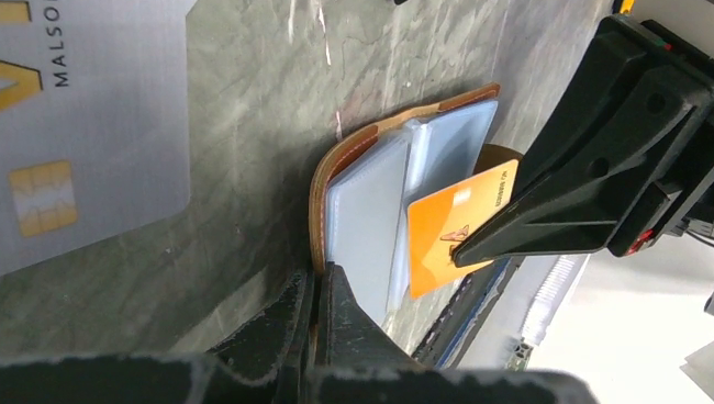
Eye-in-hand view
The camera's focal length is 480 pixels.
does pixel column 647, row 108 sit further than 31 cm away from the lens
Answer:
no
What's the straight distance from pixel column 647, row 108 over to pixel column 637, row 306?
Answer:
125.1 cm
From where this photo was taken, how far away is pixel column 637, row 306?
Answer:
123.6 cm
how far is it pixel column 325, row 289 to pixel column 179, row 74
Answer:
5.9 cm
